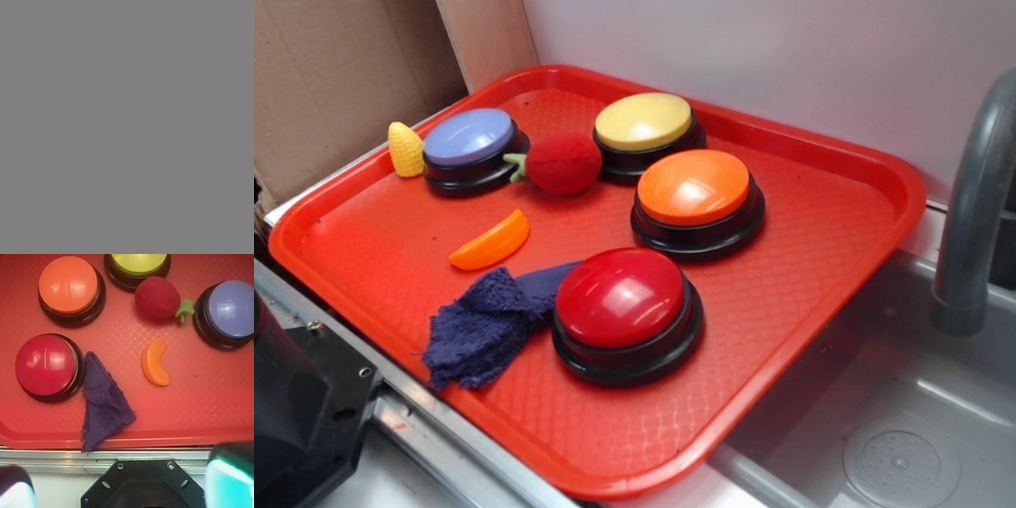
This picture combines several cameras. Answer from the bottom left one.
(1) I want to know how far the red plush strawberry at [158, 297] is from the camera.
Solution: Approx. 25.2 cm.
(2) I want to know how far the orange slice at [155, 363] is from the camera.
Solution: Approx. 27.4 cm.
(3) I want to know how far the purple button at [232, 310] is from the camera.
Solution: Approx. 26.0 cm.
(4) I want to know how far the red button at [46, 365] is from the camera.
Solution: Approx. 25.6 cm.
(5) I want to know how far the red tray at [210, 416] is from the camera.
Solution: Approx. 28.9 cm.
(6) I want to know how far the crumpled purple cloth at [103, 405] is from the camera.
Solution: Approx. 26.7 cm.
